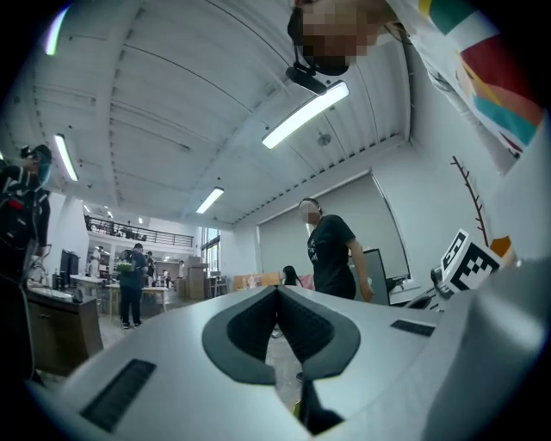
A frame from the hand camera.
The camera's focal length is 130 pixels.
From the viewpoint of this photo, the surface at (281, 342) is 5 feet away.
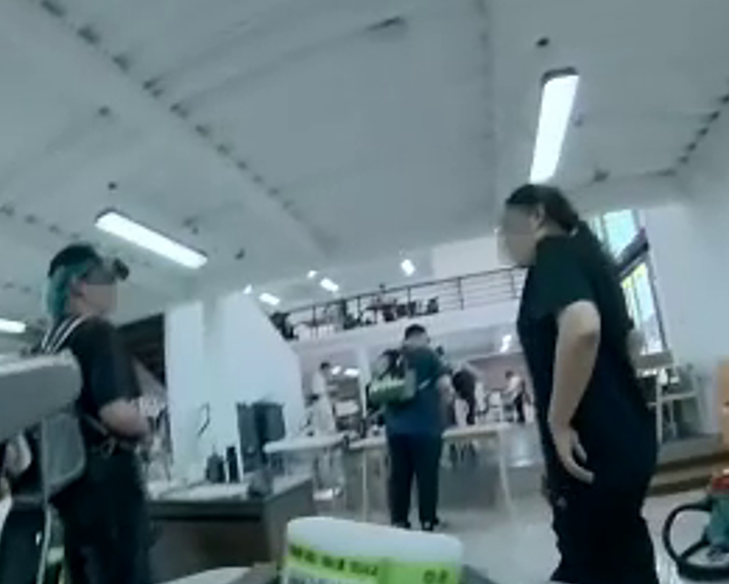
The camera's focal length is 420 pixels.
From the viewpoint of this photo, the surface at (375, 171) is 11 feet away.
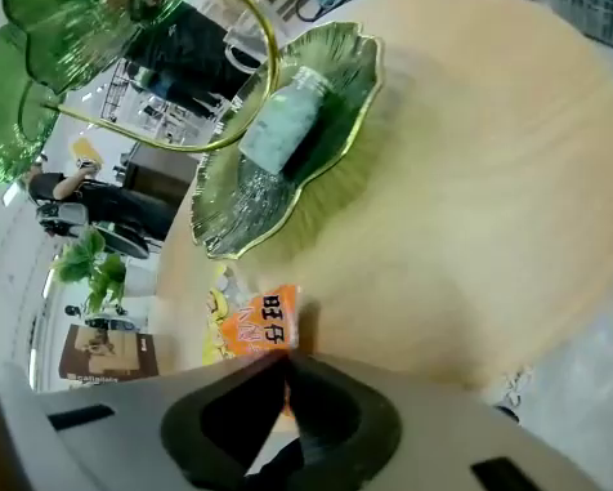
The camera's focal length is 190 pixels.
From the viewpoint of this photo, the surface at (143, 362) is 1 foot away.
